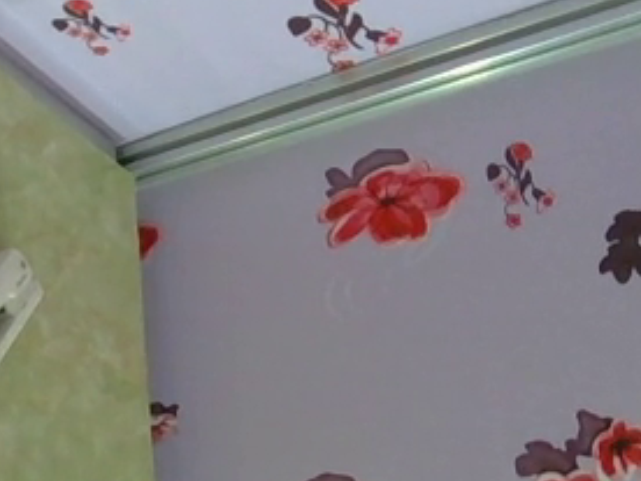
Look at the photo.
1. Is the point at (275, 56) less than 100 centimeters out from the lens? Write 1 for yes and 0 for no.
1
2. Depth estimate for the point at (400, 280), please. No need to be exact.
76 centimeters
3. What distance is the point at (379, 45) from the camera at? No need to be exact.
79 centimeters
